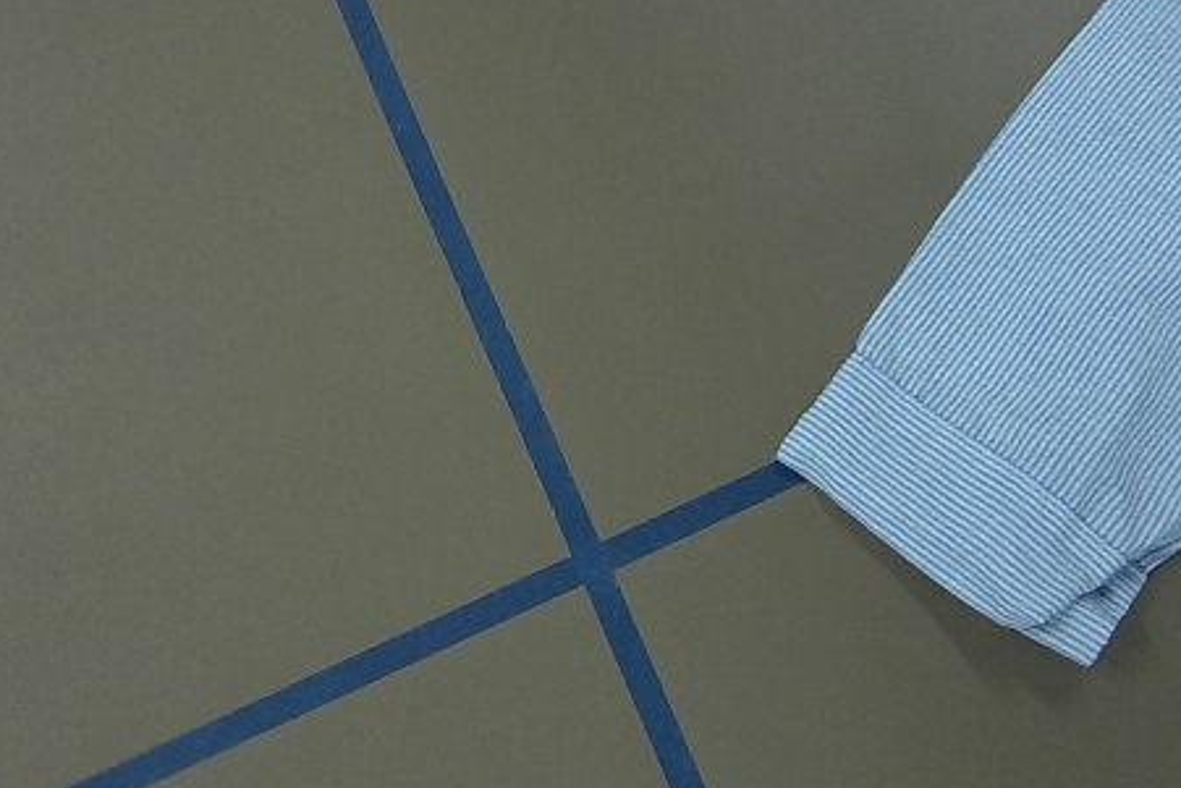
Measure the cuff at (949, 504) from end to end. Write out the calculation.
Actual size ≈ 11.4 cm
Opposite edges: (812, 406), (1117, 624)
Size in the image = √((1117 − 812)² + (624 − 406)²) = 375 px
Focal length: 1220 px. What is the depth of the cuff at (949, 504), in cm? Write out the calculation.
Distance = focal length × actual size ÷ size in the image = 1220 × 11.4 ÷ 375 = 37.1 cm
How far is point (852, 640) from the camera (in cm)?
38.2
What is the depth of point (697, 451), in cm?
39.7
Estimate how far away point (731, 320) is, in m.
0.407
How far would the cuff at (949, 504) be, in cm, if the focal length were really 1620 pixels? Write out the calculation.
Distance = focal length × actual size ÷ size in the image = 1620 × 11.4 ÷ 375 = 49.2 cm
